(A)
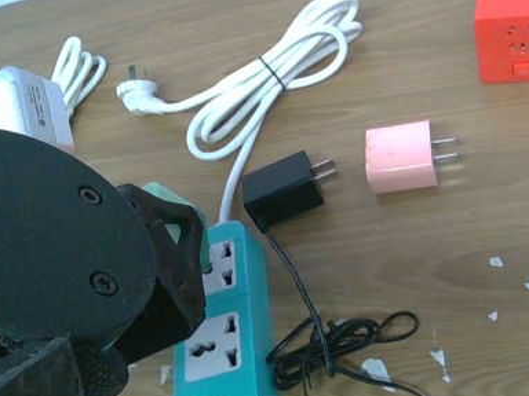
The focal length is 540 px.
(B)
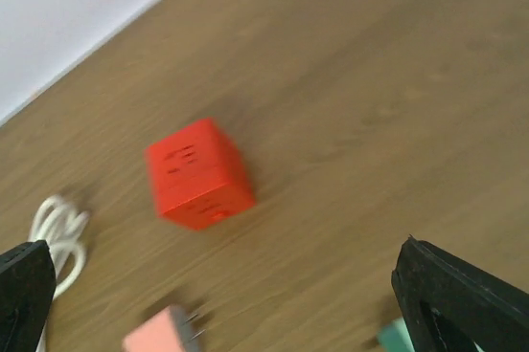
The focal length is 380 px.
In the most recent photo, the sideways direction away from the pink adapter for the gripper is right.
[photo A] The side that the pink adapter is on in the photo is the right.
